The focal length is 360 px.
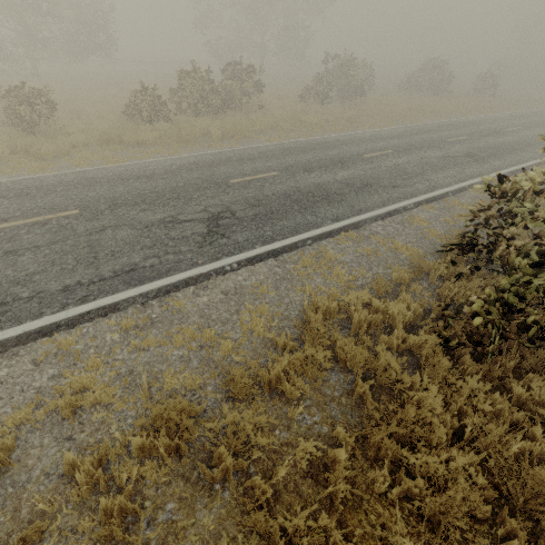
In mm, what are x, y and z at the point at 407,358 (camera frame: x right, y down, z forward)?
(2061, 1288, 5449)

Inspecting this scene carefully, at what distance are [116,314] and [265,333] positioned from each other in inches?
96.9

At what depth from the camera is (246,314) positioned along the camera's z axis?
6095 millimetres

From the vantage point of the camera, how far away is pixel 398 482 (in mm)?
4076

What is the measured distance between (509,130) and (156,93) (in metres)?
18.7

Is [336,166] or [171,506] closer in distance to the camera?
[171,506]

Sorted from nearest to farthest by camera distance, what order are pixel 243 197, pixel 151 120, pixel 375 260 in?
pixel 375 260, pixel 243 197, pixel 151 120

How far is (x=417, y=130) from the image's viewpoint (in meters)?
18.1

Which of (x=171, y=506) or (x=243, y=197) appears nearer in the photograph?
(x=171, y=506)

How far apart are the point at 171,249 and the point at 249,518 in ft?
16.7

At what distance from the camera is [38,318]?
563cm

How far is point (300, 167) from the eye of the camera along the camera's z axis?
11946mm

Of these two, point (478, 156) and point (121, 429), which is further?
point (478, 156)

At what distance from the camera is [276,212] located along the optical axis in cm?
895

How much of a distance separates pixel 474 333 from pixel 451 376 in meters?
1.35

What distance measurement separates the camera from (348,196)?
10077mm

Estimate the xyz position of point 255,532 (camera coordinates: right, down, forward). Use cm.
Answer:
(-15, 240, 350)

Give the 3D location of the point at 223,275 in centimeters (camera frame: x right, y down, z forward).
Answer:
(-95, 3, 693)

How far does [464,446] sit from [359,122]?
19395 millimetres

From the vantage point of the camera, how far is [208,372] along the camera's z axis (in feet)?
16.7

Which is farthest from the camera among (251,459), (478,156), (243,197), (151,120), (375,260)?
(151,120)
